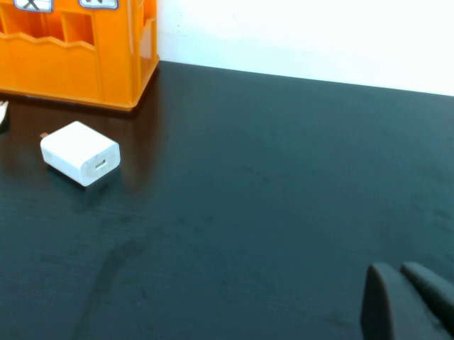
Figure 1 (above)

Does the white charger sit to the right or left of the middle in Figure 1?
left
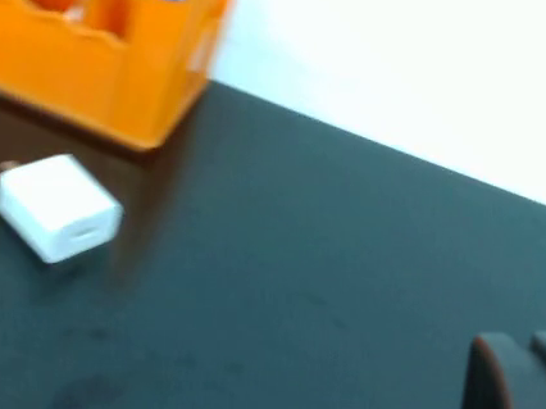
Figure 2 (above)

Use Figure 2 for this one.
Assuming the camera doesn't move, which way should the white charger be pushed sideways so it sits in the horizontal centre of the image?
right
